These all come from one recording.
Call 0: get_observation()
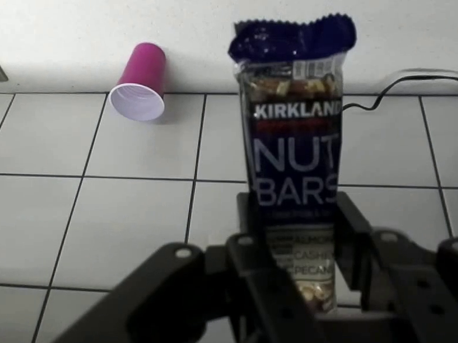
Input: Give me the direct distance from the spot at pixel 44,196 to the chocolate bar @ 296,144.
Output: 687 mm.
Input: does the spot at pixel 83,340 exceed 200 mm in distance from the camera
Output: No.
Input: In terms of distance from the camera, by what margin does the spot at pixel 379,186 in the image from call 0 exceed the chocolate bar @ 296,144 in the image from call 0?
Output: 574 mm.
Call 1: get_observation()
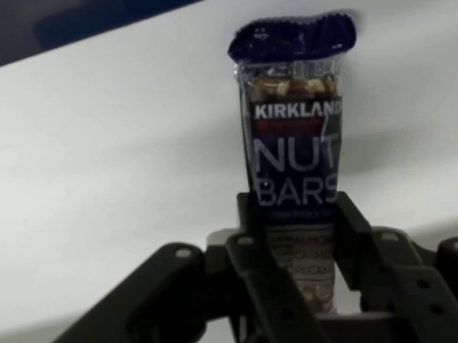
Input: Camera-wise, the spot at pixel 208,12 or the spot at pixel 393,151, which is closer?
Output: The spot at pixel 208,12.
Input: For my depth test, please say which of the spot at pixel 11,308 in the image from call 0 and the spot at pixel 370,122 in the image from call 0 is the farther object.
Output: The spot at pixel 370,122 in the image from call 0.
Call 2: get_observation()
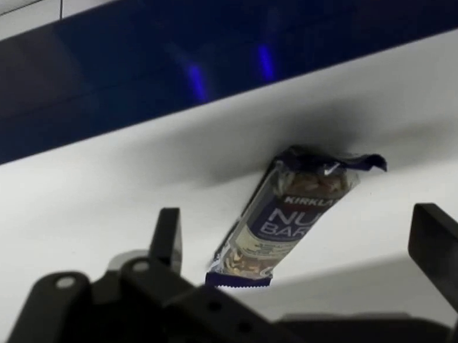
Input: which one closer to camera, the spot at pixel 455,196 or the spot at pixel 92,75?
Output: The spot at pixel 92,75.
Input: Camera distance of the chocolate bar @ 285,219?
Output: 201 mm.
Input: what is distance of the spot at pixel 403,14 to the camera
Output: 145 mm.
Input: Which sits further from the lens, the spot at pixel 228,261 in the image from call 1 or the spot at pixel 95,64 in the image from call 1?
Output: The spot at pixel 95,64 in the image from call 1.
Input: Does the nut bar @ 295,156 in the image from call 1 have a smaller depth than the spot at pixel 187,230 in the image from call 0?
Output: Yes.
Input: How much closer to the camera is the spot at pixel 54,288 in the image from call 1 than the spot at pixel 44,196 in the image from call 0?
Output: 440 mm.
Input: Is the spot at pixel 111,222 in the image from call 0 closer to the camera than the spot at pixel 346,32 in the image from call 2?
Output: No.
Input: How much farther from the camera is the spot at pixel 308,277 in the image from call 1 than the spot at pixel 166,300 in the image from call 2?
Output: 63 mm.
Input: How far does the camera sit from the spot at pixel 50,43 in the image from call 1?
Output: 138 mm.
